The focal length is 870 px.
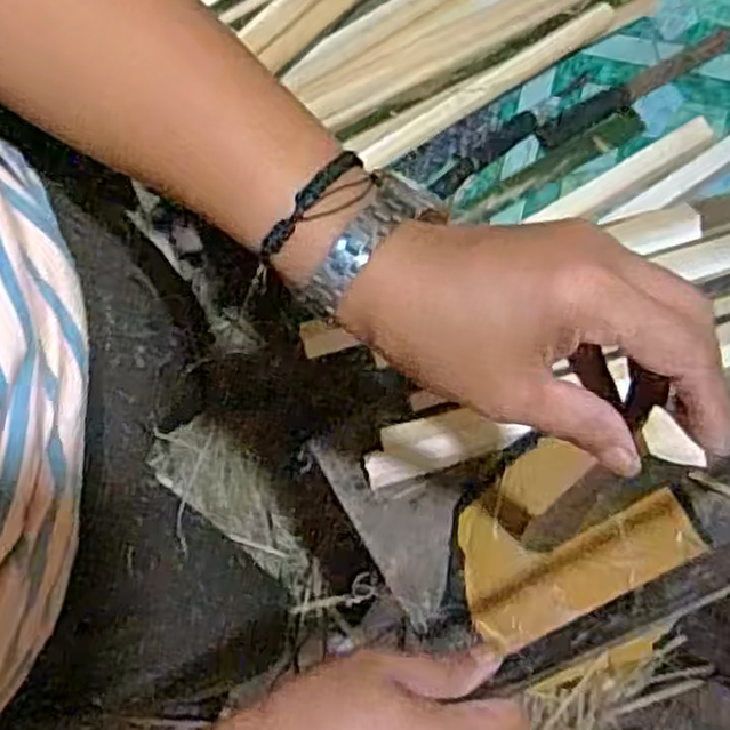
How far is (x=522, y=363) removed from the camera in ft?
0.97

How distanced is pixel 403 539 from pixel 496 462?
0.272 feet

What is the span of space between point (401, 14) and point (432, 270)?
40.0cm

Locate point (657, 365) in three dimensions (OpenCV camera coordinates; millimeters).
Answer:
(94, 0, 287)

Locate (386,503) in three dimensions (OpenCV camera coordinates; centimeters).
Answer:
(1.4, 9.4, 59.7)

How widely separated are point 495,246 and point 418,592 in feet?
1.15

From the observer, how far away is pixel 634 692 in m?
0.83

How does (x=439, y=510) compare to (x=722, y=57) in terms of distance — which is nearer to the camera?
(x=439, y=510)

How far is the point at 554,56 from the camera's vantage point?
0.66 m

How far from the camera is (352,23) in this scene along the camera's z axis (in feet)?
2.05

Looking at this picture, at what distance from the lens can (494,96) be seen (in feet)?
2.11

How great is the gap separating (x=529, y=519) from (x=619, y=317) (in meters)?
0.34

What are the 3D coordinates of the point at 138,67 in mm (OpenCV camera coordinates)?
(-80, -104, 300)

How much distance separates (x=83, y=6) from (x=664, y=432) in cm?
25.1

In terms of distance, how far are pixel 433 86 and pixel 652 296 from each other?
0.39m

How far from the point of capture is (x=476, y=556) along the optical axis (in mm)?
580

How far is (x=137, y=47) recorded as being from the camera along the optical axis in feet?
0.98

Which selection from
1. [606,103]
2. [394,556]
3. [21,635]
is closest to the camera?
[21,635]

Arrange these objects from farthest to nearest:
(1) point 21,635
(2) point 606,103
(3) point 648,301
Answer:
(2) point 606,103 > (1) point 21,635 > (3) point 648,301

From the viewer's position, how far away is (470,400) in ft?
1.00

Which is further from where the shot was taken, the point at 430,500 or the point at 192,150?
the point at 430,500

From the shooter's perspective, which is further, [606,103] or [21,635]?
[606,103]

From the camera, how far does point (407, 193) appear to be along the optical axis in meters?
0.32
